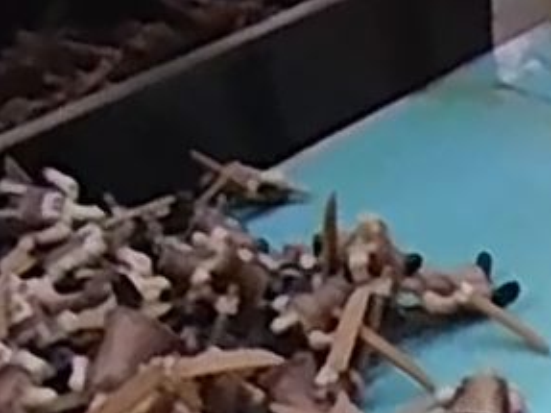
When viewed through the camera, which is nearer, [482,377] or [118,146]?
[482,377]

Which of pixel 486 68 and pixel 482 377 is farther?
pixel 486 68

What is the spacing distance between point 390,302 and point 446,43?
0.954 ft

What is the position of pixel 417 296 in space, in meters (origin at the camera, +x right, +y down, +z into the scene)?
(0.069, 0.044, 0.675)

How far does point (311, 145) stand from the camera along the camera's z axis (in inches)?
33.66

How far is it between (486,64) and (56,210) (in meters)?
0.384

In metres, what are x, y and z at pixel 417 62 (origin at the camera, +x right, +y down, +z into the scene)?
(0.089, -0.091, 0.875)

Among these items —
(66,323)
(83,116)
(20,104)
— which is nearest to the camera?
(66,323)

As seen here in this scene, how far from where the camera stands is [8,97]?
0.971 metres

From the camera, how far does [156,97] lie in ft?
2.585

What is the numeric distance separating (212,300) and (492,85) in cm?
34.7

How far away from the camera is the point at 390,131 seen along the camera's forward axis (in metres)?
0.876

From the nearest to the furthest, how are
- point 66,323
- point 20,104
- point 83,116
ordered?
point 66,323 < point 83,116 < point 20,104

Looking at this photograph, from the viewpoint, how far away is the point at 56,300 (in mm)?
617

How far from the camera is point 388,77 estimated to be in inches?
33.84

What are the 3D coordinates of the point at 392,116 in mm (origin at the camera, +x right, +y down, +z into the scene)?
(75, -58, 895)

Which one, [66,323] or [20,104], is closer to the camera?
[66,323]

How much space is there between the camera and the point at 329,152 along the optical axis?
2.796 feet

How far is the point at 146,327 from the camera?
565 millimetres

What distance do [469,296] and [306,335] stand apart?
0.090m

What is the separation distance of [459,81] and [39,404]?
1.498 feet

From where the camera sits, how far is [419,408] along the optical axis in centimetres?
60.8

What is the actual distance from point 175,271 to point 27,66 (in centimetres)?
35.5
